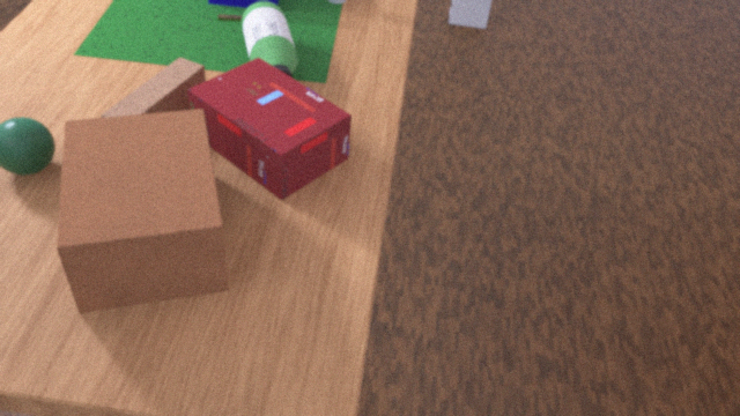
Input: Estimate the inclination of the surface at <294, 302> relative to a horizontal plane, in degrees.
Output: about 0°
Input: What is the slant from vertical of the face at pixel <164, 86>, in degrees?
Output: about 89°
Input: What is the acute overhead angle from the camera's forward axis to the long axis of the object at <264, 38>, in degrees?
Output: about 19°
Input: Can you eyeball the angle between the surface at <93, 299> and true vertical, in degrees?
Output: about 0°
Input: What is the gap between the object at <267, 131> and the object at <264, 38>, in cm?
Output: about 0.4 cm
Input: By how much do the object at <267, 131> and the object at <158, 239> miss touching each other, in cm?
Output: about 2.5 cm
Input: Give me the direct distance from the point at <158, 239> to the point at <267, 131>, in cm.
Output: about 17.9 cm
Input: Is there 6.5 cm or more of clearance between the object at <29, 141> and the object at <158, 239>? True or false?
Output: false
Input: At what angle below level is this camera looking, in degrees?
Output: about 44°
